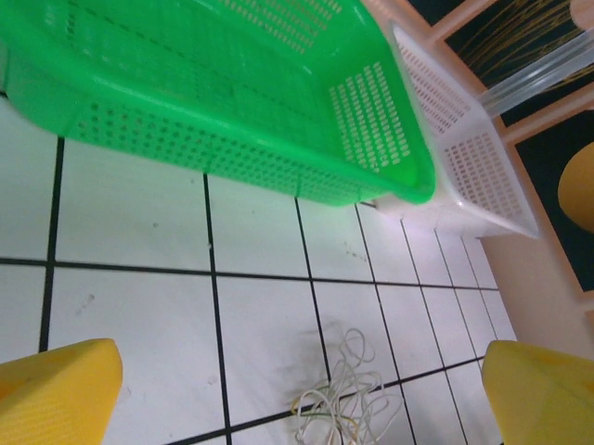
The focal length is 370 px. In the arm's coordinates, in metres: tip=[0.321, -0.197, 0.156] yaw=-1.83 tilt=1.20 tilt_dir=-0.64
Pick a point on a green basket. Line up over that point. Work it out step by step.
Green basket: at (277, 95)
Going straight down, the gripper lands at: (97, 408)
Offset right in the picture ~ 0.089 m
Offset up in the picture ~ 0.311 m
Picture right, in the arm's axes = (cos(yaw), sin(yaw)) = (cos(-1.83), sin(-1.83)) = (-0.256, -0.967)
Picture up, in the arm's axes = (-sin(yaw), cos(yaw)) = (0.967, -0.256)
Move = offset right * picture right + offset up * picture up = 0.089 * (-0.256, -0.967) + 0.311 * (0.967, -0.256) = (0.278, -0.166) m
New position = tip + move = (0.321, -0.197) + (0.278, -0.166) = (0.599, -0.363) m
Length of the move = sqrt(0.278**2 + (-0.166)**2) = 0.324 m
Lined up already (within 0.02 m)? 0.324 >= 0.02, so no
